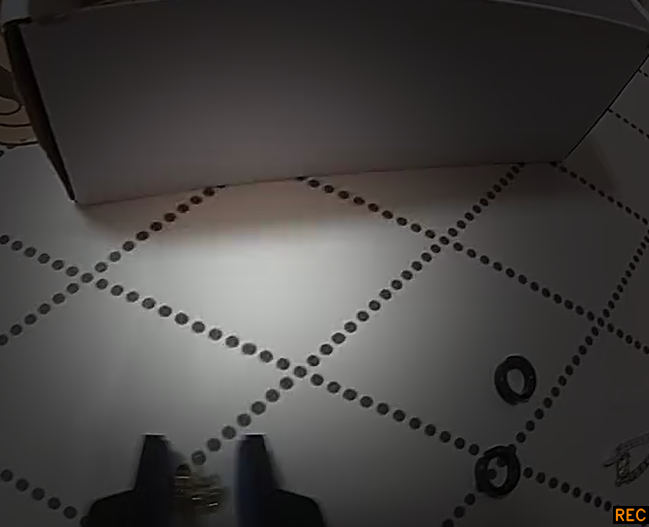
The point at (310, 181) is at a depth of 167 millimeters.
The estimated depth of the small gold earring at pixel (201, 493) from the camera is 119 millimeters.
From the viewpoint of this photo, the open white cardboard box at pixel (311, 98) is 133 millimeters away.
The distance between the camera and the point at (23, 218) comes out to 141 millimeters.
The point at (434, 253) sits 164 millimeters from the camera.
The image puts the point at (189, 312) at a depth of 139 millimeters.
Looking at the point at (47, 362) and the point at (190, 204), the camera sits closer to the point at (47, 362).
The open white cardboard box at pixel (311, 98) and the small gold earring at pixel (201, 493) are 101 millimeters apart.
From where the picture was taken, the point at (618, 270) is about 181 millimeters away.
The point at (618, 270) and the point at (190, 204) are 153 millimeters apart.
